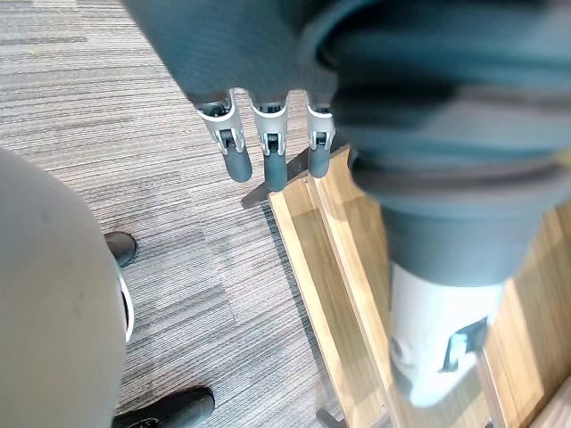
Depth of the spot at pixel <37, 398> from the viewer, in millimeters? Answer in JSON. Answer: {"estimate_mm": 116}
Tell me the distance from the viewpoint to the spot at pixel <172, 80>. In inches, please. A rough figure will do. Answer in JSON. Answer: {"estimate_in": 21}
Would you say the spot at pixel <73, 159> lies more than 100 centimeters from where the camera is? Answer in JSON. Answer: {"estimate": false}
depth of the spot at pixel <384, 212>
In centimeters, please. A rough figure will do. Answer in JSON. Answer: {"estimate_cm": 6}
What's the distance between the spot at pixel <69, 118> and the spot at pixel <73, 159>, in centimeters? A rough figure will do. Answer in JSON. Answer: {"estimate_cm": 7}
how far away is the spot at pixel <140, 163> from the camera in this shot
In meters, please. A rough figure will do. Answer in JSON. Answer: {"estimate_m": 0.50}
